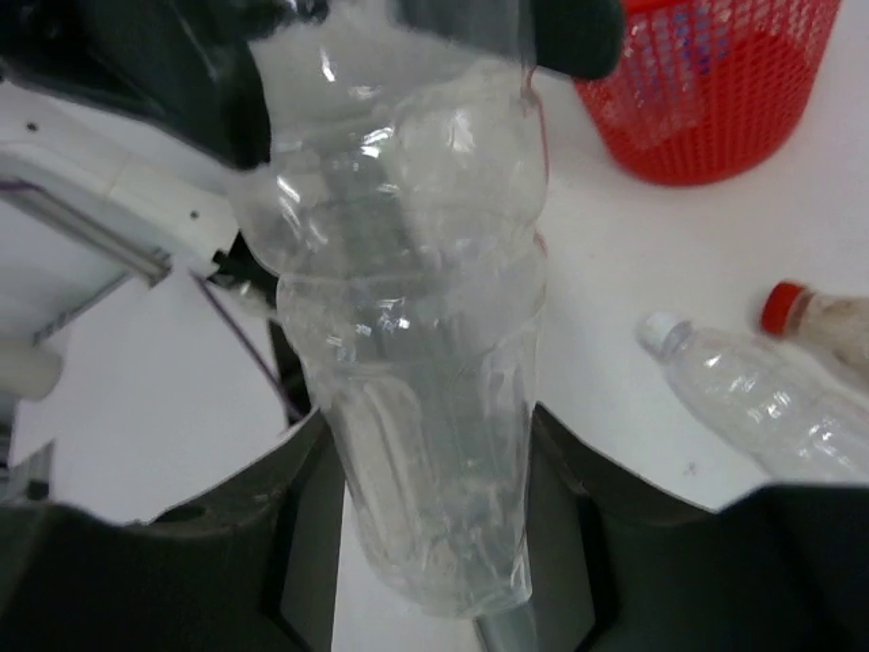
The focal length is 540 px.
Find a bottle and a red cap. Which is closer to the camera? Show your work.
Bottle: at (807, 433), depth ≈ 33.9 cm
Red cap: at (785, 292), depth ≈ 37.3 cm
Compare the depths: 33.9 < 37.3
Closer to the camera: bottle
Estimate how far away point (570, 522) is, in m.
0.08
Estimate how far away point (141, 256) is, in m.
0.80
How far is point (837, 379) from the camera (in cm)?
37.1
